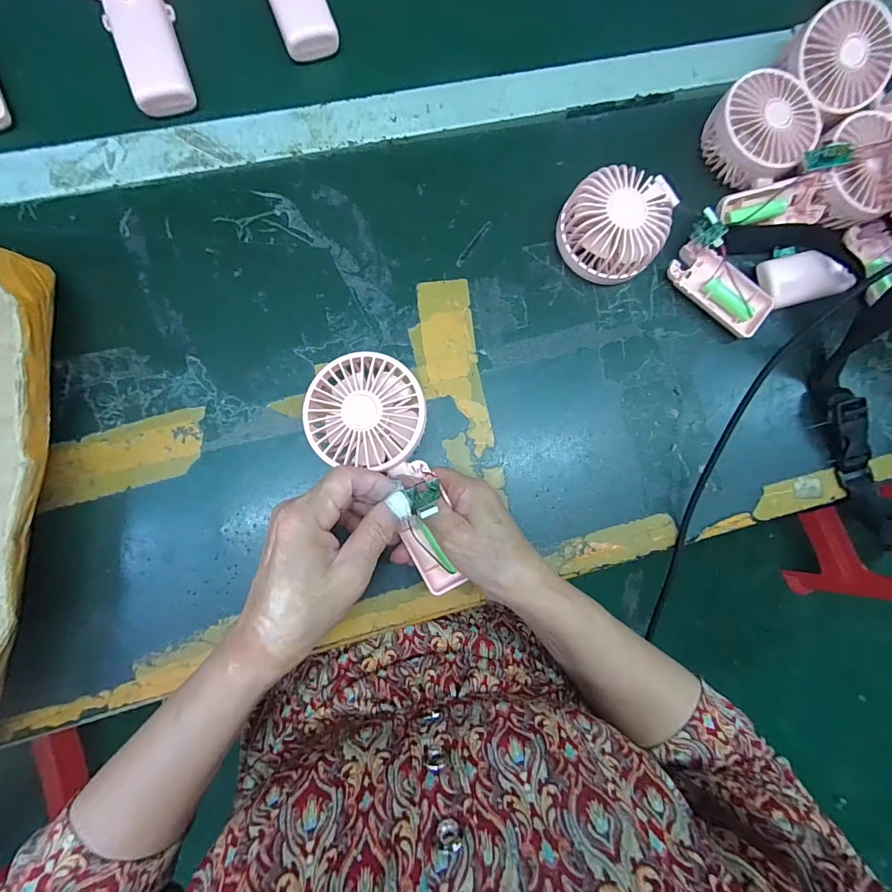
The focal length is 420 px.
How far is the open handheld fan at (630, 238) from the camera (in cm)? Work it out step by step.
Edge pixels: (557, 220), (773, 301)
Real span ≈ 19.5 cm
Span in the image = √((773 - 557)² + (301 - 220)²) = 231 px
Depth = focal length × real span / span in the image = 420 × 19.5 / 231 = 35.5 cm
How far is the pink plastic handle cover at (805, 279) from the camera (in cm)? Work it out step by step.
Edge pixels: (761, 289), (845, 267)
Real span ≈ 7.7 cm
Span in the image = √((845 - 761)² + (289 - 267)²) = 87 px
Depth = focal length × real span / span in the image = 420 × 7.7 / 87 = 37.2 cm
